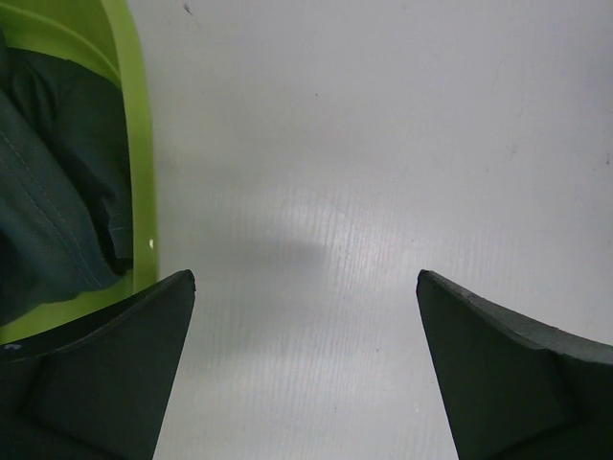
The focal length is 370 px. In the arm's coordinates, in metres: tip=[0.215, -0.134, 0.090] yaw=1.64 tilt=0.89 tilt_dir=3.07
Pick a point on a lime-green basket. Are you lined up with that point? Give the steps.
Lime-green basket: pixel (90, 33)
Spot straight below the gripper: (282, 265)
Gap right in the picture ≈ -0.096 m
Gap up in the picture ≈ 0.116 m
Picture right, in the arm's axes = (cos(yaw), sin(yaw)) = (cos(1.64), sin(1.64)) = (-0.069, 0.998)
Picture up, in the arm's axes = (-sin(yaw), cos(yaw)) = (-0.998, -0.069)
Move = gap right × picture right + gap up × picture up = -0.096 × (-0.069, 0.998) + 0.116 × (-0.998, -0.069) = (-0.109, -0.104) m
New position = tip + move = (0.215, -0.134) + (-0.109, -0.104) = (0.106, -0.238) m
Length of the move = √((-0.109)² + (-0.104)²) = 0.151 m
Lined up (within 0.02 m)? 0.151 ≥ 0.02, so no
